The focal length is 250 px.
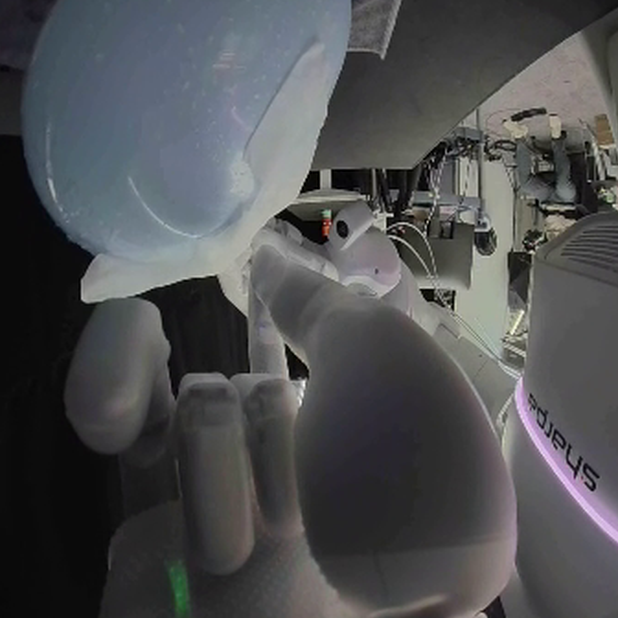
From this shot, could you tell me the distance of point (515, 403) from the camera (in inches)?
8.08

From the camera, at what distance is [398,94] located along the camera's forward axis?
29.6 cm

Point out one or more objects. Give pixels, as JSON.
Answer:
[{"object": "balloon", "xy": [155, 76]}, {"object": "mask", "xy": [287, 114]}]

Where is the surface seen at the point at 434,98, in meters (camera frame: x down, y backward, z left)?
(-0.247, -0.286, -0.176)

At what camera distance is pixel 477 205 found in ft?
3.80

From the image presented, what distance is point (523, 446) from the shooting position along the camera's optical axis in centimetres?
17.7

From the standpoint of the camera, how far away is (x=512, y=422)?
0.21 meters

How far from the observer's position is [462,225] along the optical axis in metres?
1.28

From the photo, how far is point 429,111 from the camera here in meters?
0.32

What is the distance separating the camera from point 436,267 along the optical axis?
1.35m
